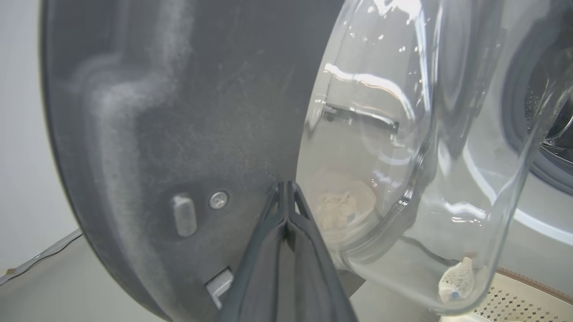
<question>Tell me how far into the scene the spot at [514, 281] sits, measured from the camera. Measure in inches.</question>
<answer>14.8</answer>
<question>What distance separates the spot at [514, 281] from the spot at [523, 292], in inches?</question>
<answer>1.0</answer>
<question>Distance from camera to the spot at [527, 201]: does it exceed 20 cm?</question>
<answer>Yes</answer>
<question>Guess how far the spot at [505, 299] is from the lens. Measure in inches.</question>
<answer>15.6</answer>
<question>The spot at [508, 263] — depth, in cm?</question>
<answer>40.8</answer>
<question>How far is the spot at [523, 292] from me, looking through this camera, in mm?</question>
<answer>371</answer>
